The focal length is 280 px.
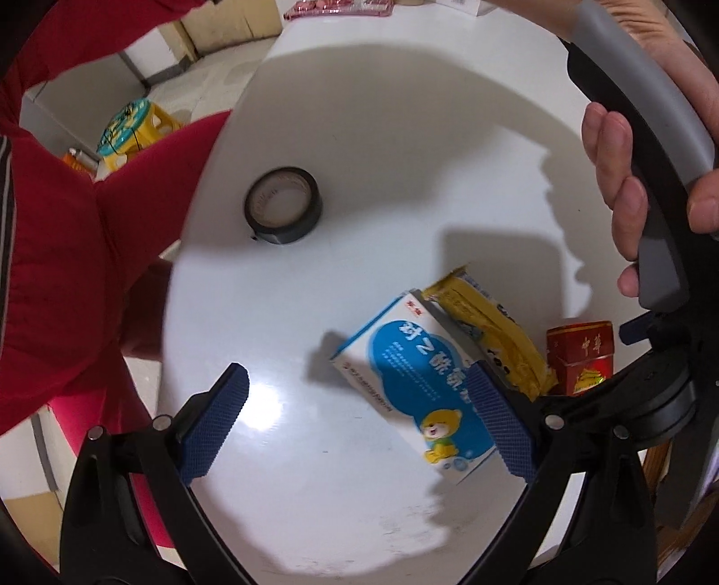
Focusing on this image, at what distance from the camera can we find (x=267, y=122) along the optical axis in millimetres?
214

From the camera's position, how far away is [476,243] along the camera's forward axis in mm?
178

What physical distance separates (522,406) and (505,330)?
0.236 ft

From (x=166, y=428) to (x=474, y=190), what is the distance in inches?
8.85

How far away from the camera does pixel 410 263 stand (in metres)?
0.178

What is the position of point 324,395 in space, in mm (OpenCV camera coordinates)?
(-22, 67, 164)

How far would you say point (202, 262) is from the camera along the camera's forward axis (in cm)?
18.9

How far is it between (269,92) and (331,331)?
0.819 ft

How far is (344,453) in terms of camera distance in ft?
0.510

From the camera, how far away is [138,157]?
0.887 feet

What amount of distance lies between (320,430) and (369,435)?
0.031m

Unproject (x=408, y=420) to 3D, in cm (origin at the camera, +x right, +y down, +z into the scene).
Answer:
(2.7, 7.3, 13.9)

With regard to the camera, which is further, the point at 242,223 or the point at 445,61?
the point at 445,61

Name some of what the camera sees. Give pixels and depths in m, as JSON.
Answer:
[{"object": "table", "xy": [382, 157], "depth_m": 0.196}, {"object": "blue-and-white box", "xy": [404, 373], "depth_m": 0.145}]

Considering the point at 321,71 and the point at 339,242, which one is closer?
the point at 339,242

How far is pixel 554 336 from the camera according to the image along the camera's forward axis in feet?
0.506

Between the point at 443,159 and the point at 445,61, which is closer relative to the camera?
the point at 443,159

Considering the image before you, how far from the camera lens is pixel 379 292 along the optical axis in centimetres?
17.5
